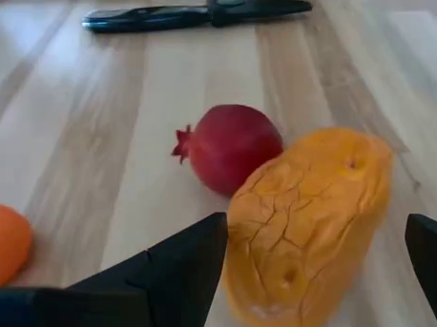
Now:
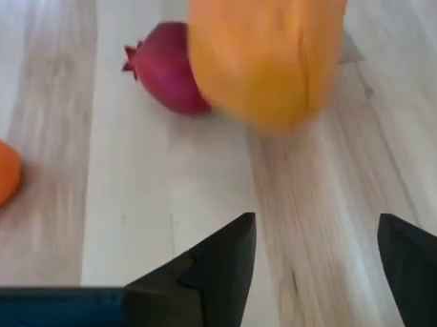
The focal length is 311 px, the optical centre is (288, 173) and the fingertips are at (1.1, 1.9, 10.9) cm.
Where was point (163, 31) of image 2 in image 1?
[220, 113]
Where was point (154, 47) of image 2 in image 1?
[207, 128]
